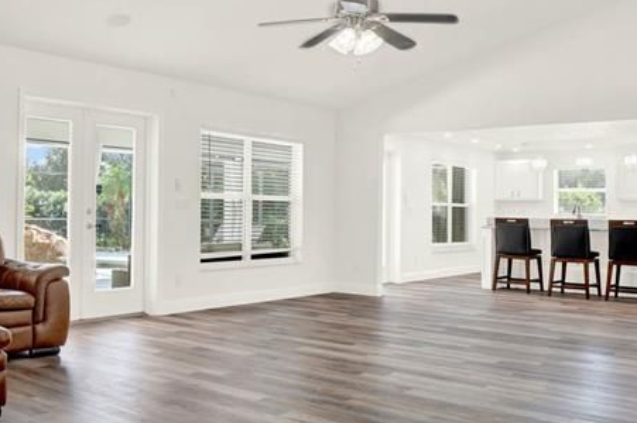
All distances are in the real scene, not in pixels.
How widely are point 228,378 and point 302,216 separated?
15.8 ft

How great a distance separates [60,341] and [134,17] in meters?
2.76

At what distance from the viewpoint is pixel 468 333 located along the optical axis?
6.59 metres

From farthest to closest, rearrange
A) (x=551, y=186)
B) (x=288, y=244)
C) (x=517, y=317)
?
(x=551, y=186), (x=288, y=244), (x=517, y=317)

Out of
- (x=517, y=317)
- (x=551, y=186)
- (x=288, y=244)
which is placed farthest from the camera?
(x=551, y=186)

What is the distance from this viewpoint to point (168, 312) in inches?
282

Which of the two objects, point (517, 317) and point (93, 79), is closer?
point (93, 79)

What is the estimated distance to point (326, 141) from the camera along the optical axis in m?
9.61

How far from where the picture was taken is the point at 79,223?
6.44 metres

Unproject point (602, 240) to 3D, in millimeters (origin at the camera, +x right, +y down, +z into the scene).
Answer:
(3744, 420, 10192)

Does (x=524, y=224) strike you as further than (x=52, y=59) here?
Yes

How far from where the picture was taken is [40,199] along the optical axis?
6.15 m

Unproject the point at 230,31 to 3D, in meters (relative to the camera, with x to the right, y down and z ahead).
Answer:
(-0.84, -1.66, 6.55)

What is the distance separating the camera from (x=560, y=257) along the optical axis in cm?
988

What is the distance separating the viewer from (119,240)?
688 centimetres

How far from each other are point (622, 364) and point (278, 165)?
4.76 meters

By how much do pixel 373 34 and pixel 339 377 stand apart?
236 cm

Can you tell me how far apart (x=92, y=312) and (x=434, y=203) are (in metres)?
6.98

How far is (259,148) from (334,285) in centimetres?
223

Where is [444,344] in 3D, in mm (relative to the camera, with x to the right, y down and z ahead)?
(1001, 1111, 5962)

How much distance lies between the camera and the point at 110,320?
21.7 ft

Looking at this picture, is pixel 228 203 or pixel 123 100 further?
pixel 228 203

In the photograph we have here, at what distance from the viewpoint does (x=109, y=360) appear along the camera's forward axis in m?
4.84
